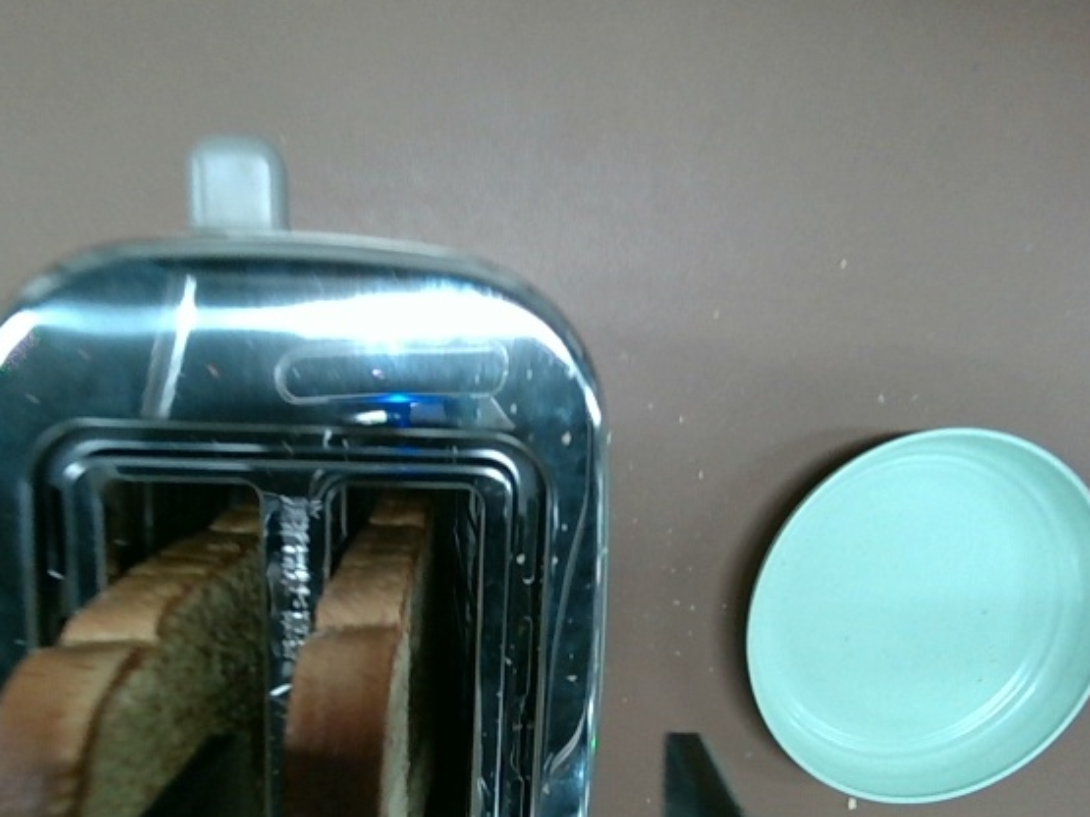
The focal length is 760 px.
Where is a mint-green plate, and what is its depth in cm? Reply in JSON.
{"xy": [933, 619], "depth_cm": 40.1}
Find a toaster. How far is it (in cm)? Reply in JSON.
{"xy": [309, 374], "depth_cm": 17.2}
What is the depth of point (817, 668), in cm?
39.8
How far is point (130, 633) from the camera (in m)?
0.16
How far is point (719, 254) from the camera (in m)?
0.36
